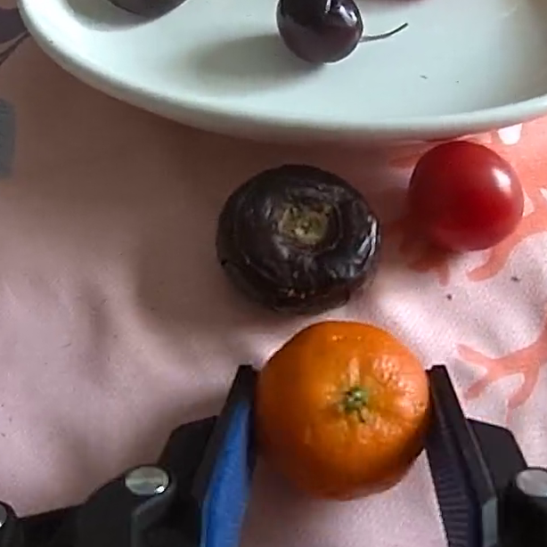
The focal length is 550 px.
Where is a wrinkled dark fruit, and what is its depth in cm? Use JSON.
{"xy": [297, 234], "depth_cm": 13.2}
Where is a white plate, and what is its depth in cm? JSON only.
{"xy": [485, 53], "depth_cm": 19.6}
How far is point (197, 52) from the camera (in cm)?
18.3
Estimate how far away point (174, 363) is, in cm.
13.1
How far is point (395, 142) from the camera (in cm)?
13.9
